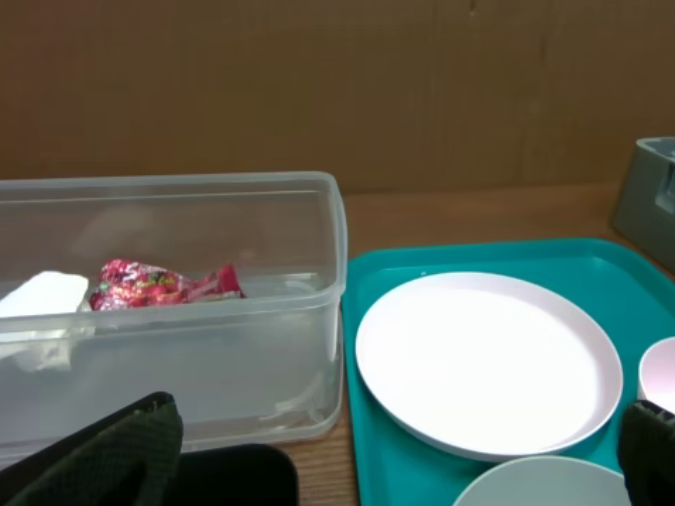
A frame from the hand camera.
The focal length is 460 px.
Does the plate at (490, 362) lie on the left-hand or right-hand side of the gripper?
The side of the gripper that the plate at (490, 362) is on is the right.
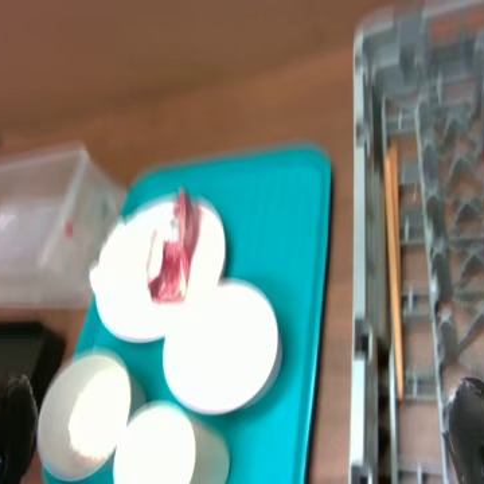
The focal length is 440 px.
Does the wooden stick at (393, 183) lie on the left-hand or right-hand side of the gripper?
The side of the gripper that the wooden stick at (393, 183) is on is the right.
